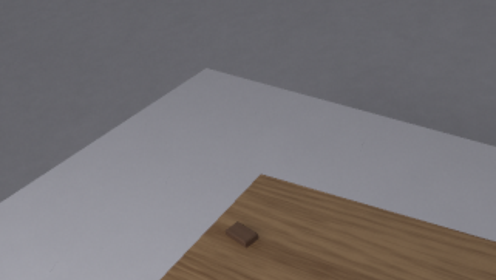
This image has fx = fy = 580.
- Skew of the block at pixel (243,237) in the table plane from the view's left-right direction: 47 degrees
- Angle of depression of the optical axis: 33 degrees
